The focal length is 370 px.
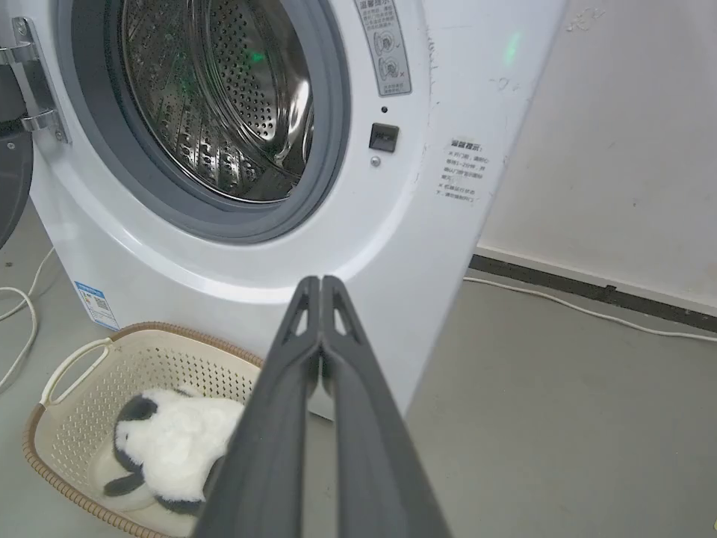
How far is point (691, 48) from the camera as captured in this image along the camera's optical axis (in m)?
0.620

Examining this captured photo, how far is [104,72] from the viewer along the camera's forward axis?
0.397 meters

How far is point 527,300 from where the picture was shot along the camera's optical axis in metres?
0.906

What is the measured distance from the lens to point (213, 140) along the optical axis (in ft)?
2.000

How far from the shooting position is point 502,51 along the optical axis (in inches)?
9.53

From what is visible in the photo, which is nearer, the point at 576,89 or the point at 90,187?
the point at 90,187

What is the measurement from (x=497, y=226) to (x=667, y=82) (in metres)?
0.380

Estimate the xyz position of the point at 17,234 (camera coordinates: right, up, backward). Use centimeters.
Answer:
(-91.9, 9.4, -86.4)

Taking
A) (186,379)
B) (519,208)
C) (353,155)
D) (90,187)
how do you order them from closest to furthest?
(353,155), (90,187), (186,379), (519,208)

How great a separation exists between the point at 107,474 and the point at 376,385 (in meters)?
0.620

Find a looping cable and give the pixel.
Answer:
(32, 337)

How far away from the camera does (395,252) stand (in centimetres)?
35.4

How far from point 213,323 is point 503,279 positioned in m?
0.713

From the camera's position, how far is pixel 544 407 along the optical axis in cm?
69.5

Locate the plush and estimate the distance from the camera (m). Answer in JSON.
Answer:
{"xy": [172, 444], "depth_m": 0.426}

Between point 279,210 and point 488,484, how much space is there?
520mm

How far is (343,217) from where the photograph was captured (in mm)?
371

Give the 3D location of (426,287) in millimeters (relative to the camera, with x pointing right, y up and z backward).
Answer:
(65, -18, -367)

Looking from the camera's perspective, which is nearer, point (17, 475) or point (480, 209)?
point (480, 209)
